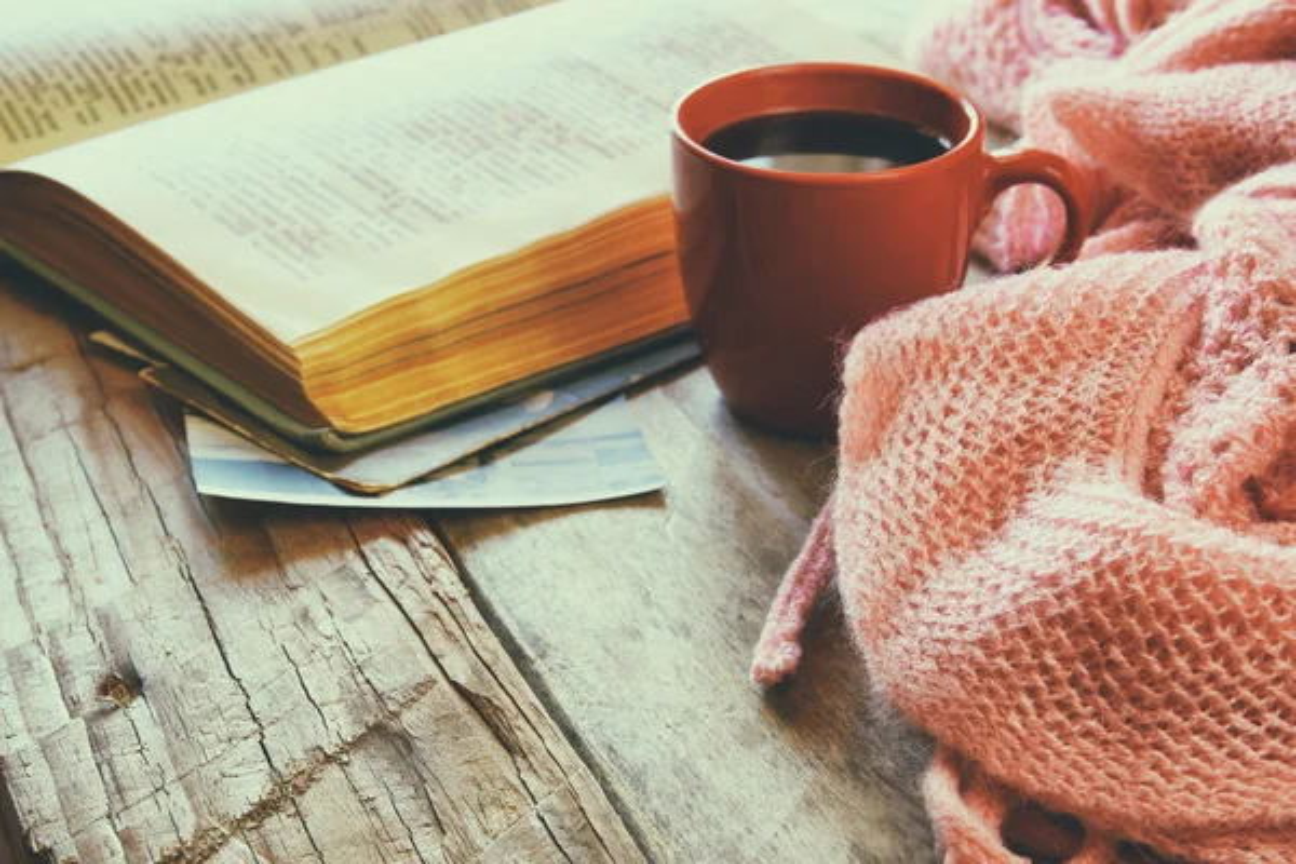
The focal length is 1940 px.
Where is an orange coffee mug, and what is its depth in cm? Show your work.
Location: (828, 219)
Endpoints: (694, 327), (966, 102)
Apparent size = √((966 − 694)² + (327 − 102)²) = 353 px
Physical size ≈ 9.5 cm
Distance = focal length × physical size / apparent size = 1940 × 9.5 / 353 = 52.2 cm
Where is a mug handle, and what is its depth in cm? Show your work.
Location: (1050, 178)
Endpoints: (996, 152), (1087, 234)
Apparent size = √((1087 − 996)² + (234 − 152)²) = 122 px
Physical size ≈ 3.4 cm
Distance = focal length × physical size / apparent size = 1940 × 3.4 / 122 = 54.1 cm
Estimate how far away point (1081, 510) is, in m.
0.437
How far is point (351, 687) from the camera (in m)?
0.468
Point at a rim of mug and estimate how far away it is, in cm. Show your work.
Location: (828, 173)
Endpoints: (670, 122), (983, 126)
Apparent size = √((983 − 670)² + (126 − 122)²) = 313 px
Physical size ≈ 8.0 cm
Distance = focal length × physical size / apparent size = 1940 × 8.0 / 313 = 49.6 cm
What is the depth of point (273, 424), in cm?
54.0
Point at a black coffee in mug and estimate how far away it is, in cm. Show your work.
Location: (826, 141)
Endpoints: (705, 141), (949, 143)
Apparent size = √((949 − 705)² + (143 − 141)²) = 244 px
Physical size ≈ 7.0 cm
Distance = focal length × physical size / apparent size = 1940 × 7.0 / 244 = 55.7 cm
